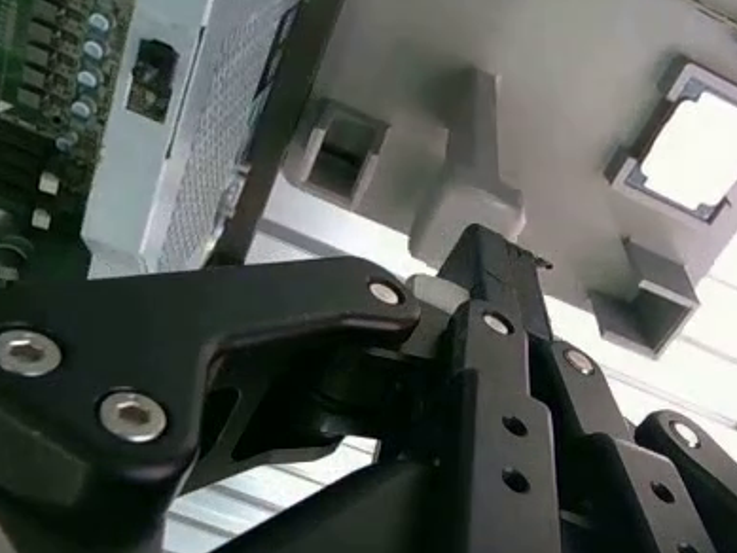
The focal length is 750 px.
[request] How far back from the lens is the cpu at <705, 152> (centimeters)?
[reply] 32.6 centimeters
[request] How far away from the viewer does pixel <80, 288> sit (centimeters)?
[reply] 8.6 centimeters
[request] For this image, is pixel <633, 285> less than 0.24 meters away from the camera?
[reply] no
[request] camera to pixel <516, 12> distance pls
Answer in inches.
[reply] 12.7 inches
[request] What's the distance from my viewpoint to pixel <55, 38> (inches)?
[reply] 13.4 inches
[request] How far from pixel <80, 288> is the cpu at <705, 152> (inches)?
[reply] 12.1 inches
